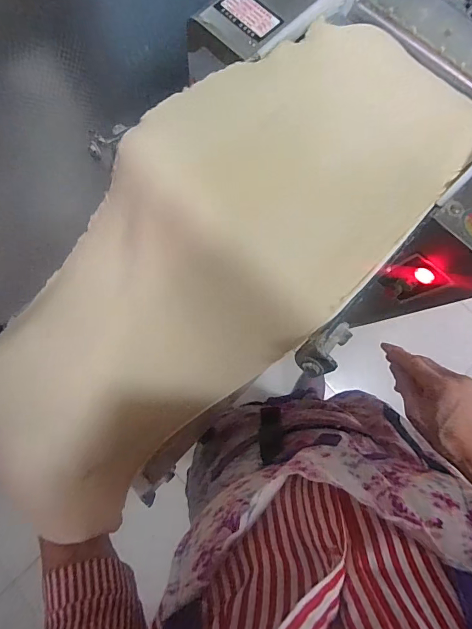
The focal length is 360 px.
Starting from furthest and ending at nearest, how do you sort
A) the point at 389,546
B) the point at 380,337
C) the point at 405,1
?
the point at 380,337
the point at 405,1
the point at 389,546

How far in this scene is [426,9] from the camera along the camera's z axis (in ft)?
1.894

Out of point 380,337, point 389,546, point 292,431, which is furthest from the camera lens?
point 380,337

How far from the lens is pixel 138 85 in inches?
31.20

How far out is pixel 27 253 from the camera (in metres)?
0.862

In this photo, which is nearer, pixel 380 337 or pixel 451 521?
pixel 451 521

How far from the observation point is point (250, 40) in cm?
51.1

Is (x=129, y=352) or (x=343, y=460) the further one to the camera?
(x=129, y=352)

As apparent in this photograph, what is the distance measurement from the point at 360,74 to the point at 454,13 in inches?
8.49

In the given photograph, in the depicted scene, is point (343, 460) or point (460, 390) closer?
point (343, 460)

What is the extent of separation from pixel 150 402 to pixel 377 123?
0.499 meters

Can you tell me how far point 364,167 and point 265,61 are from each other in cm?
21.8

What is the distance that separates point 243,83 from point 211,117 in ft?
0.242

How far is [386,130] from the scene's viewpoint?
0.504 m

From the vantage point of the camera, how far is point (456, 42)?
0.585 metres

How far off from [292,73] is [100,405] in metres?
0.533

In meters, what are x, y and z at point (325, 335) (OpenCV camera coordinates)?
(0.091, 0.018, 0.394)

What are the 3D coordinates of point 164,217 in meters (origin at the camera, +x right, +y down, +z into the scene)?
(-0.095, -0.128, 0.448)

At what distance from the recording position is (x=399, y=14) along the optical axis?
23.69 inches

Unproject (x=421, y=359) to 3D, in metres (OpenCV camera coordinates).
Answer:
(0.205, 0.046, 0.438)

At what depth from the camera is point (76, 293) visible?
1.585 ft

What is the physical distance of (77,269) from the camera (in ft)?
1.640

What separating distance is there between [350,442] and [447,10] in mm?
687
